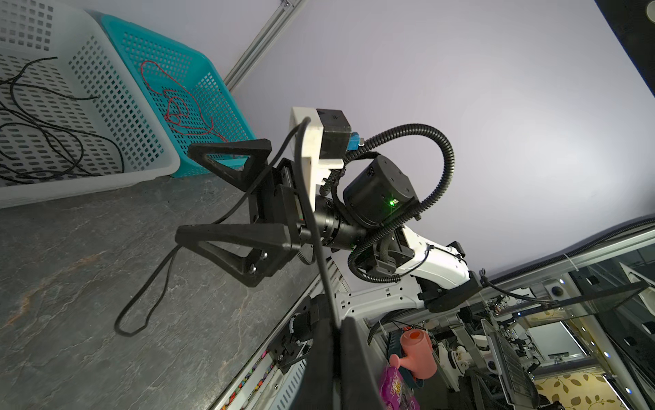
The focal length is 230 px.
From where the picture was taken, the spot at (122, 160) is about 0.452 m away.
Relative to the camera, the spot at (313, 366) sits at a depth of 0.069 m.
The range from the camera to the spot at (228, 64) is 0.815 m.
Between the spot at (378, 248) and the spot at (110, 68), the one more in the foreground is the spot at (378, 248).
